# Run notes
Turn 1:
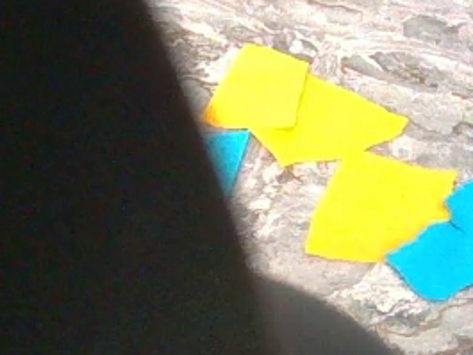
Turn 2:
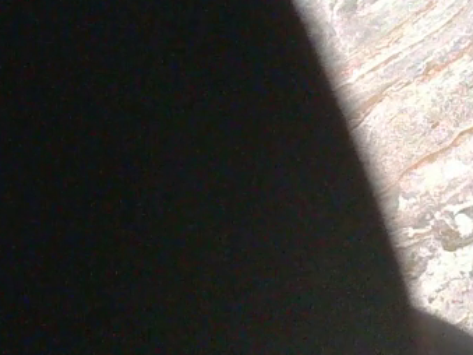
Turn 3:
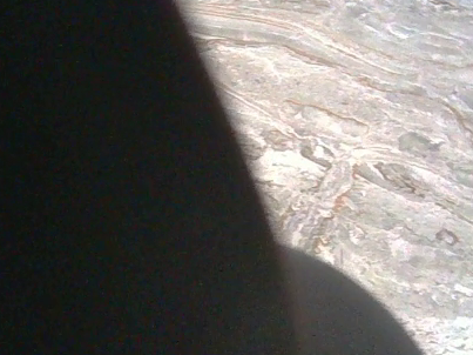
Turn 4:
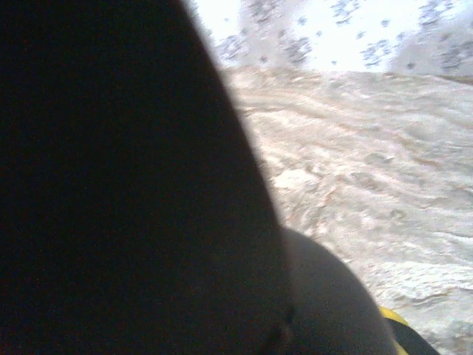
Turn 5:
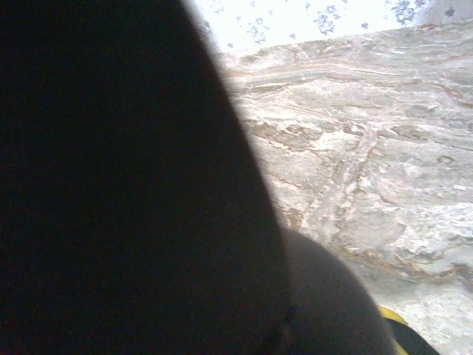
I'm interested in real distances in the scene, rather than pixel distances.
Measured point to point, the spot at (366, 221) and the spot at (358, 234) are 0.6 in apart.
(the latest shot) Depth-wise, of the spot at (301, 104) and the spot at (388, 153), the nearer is the spot at (388, 153).
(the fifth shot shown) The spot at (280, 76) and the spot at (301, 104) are 3.1 in apart.
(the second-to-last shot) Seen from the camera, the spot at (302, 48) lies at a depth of 18.2 in.
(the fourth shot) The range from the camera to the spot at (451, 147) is 14.5 in.
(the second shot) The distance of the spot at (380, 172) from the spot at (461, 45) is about 3.0 in.
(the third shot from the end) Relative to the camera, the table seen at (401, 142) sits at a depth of 14.1 in.
